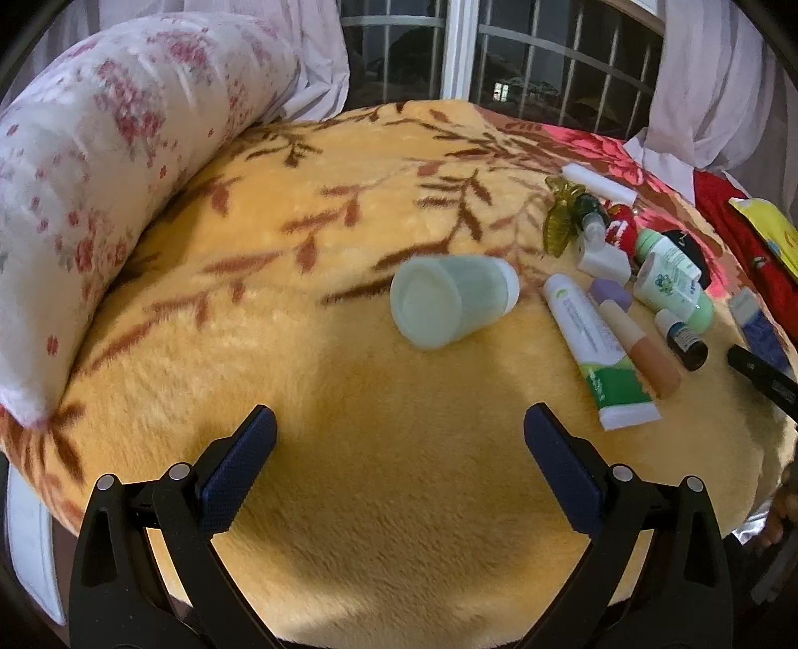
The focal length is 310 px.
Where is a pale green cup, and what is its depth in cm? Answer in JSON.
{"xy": [452, 300], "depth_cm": 12.8}
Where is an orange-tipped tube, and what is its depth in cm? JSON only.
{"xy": [641, 344], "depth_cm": 14.7}
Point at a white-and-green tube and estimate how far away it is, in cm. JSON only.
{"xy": [597, 349], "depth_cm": 13.3}
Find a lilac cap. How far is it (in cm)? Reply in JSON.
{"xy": [610, 292], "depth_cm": 19.3}
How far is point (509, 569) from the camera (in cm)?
8.3
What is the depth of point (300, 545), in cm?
8.5
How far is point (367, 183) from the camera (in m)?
0.276
